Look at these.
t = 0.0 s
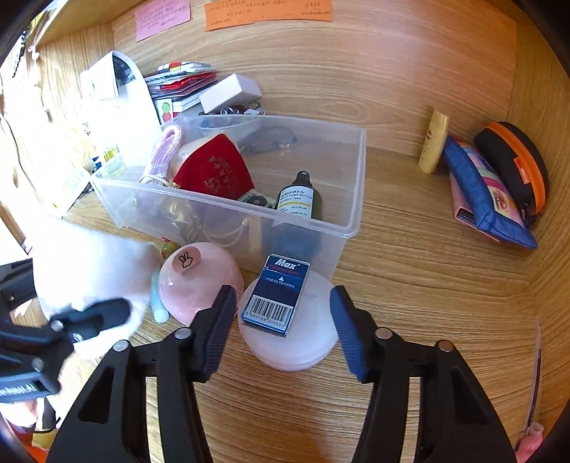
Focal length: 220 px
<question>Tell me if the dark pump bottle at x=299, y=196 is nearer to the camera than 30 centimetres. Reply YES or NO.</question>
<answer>YES</answer>
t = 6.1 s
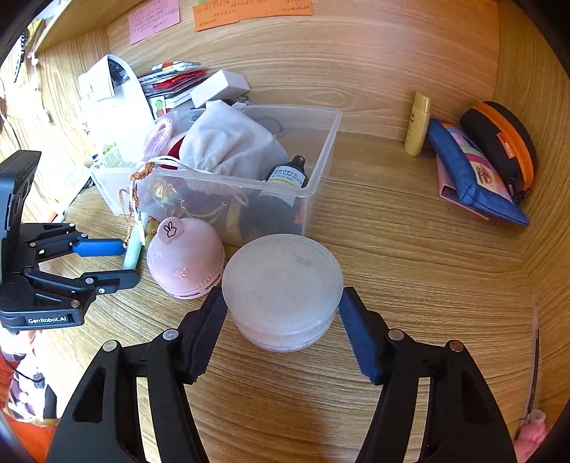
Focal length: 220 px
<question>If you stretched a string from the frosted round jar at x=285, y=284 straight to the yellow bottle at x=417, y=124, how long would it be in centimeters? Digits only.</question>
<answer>30.2</answer>
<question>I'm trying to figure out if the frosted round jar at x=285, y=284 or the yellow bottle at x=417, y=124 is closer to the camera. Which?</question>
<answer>frosted round jar</answer>
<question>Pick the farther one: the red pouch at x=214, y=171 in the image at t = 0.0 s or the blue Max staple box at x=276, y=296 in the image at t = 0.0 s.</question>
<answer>red pouch</answer>
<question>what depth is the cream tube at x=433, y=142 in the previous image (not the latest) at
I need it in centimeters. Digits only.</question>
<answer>24.1</answer>
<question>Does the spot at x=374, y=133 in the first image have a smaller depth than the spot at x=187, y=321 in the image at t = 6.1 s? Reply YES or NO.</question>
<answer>NO</answer>
